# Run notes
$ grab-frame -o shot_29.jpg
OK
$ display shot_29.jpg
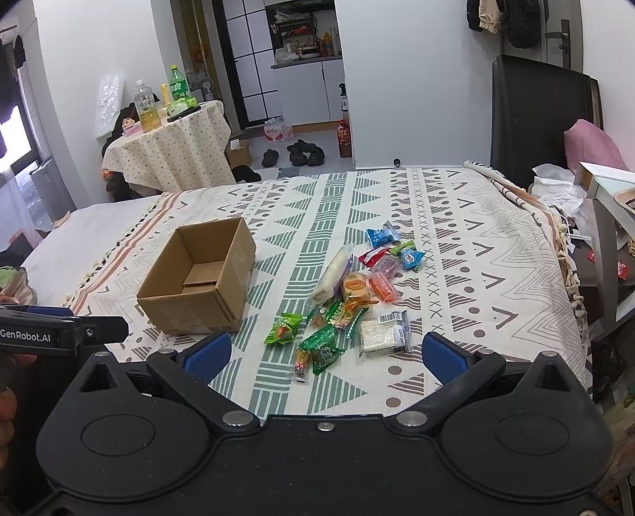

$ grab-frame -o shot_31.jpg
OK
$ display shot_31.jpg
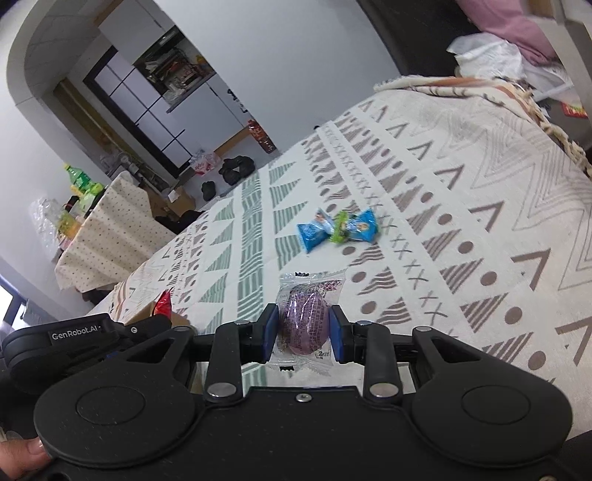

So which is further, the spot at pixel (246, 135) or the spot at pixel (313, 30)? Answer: The spot at pixel (246, 135)
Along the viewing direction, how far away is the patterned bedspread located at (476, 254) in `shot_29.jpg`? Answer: 49.1 centimeters
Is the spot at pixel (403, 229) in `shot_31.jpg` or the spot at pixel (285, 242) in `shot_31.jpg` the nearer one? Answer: The spot at pixel (403, 229) in `shot_31.jpg`
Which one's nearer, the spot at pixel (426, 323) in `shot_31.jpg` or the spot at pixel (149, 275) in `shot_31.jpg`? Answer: The spot at pixel (426, 323) in `shot_31.jpg`
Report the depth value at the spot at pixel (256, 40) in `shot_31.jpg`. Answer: 112.3 centimeters
